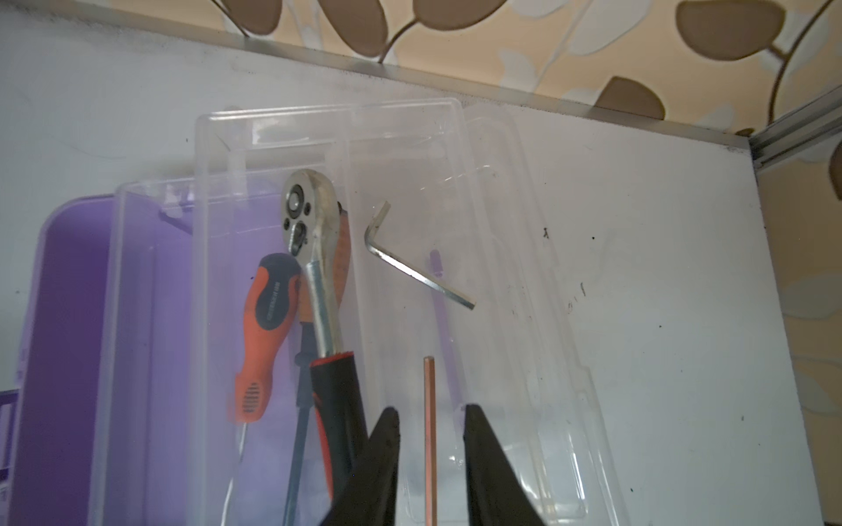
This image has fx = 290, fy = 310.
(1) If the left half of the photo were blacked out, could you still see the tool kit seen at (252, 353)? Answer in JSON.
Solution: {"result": "no"}
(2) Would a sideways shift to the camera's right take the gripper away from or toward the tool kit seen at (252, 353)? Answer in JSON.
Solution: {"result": "away from"}
